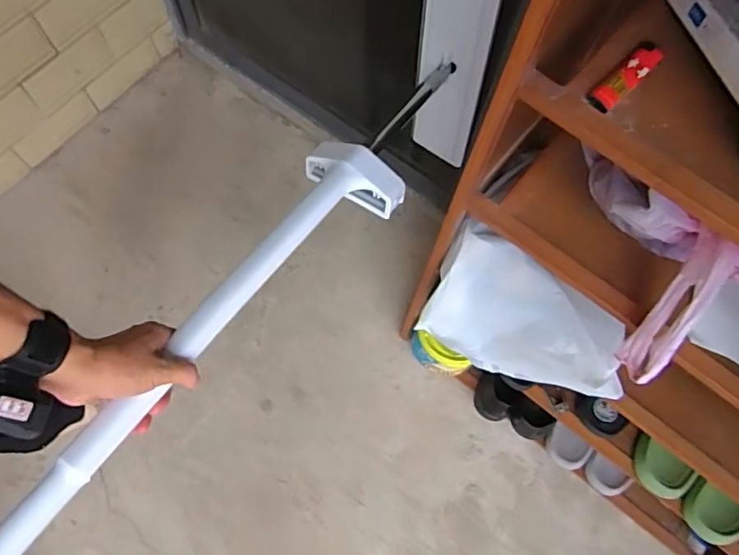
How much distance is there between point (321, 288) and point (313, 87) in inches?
18.65

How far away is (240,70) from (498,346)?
96.3 centimetres

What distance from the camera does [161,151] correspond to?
1288 millimetres

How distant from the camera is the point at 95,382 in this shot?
18.78 inches

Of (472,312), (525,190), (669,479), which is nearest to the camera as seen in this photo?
(525,190)

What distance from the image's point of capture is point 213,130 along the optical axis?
129.6cm

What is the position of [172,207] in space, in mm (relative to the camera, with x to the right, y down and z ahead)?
(-447, -159, 1232)

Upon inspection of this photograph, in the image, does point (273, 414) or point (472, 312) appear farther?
point (273, 414)

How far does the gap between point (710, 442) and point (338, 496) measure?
24.63 inches

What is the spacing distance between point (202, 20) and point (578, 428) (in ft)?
3.84

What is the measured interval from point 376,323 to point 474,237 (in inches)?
19.02

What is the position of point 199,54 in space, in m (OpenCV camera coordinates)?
(-0.419, -0.549, 1.340)

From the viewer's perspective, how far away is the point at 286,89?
1.28 m

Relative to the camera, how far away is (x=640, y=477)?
84.4 centimetres

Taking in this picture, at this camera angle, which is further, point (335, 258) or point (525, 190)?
point (335, 258)

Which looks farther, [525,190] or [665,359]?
[525,190]

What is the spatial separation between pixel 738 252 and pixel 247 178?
101.1 cm

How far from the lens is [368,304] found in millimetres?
1150

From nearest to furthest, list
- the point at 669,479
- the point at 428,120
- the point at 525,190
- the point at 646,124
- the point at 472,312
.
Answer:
the point at 646,124 → the point at 525,190 → the point at 472,312 → the point at 669,479 → the point at 428,120

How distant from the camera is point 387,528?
1.01 meters

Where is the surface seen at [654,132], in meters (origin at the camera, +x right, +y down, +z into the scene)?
(0.218, -0.111, 0.416)

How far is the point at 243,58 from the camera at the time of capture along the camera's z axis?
1283 millimetres

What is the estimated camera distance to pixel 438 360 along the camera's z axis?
3.292 ft
